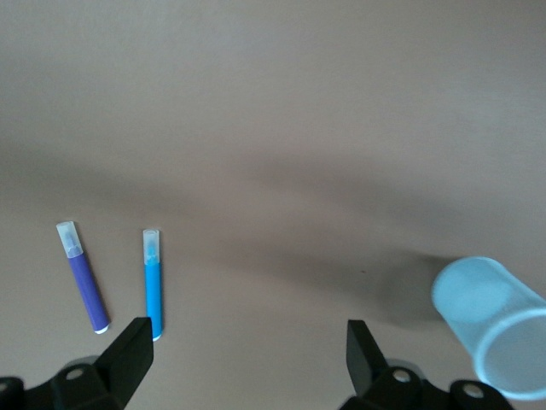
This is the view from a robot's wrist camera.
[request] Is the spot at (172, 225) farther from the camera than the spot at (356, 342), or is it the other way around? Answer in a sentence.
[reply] The spot at (172, 225) is farther.
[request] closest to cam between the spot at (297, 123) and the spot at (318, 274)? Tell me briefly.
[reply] The spot at (297, 123).
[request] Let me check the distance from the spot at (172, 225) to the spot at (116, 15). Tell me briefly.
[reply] Roughly 192 mm in a straight line.
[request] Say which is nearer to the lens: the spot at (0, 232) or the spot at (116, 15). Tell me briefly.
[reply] Looks like the spot at (116, 15).
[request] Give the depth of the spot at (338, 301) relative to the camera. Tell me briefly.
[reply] 361 mm, roughly.
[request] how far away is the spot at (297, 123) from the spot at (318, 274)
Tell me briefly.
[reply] Around 158 mm.
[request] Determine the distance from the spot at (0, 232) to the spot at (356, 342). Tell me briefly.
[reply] Best guess: 386 mm.
